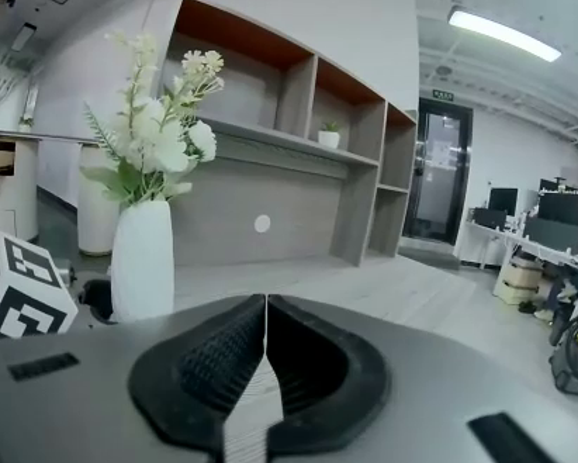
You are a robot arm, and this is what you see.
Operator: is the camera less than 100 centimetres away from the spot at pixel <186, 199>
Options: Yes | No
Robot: Yes
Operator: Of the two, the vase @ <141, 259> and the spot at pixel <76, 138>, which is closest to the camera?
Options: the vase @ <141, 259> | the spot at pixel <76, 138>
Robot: the vase @ <141, 259>
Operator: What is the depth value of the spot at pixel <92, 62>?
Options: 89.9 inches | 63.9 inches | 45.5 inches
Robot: 45.5 inches
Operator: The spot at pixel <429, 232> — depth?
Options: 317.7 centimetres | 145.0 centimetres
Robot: 317.7 centimetres
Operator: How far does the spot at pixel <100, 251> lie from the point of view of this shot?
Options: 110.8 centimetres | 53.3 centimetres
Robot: 110.8 centimetres
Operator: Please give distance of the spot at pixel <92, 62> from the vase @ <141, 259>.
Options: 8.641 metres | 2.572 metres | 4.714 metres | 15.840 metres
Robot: 2.572 metres
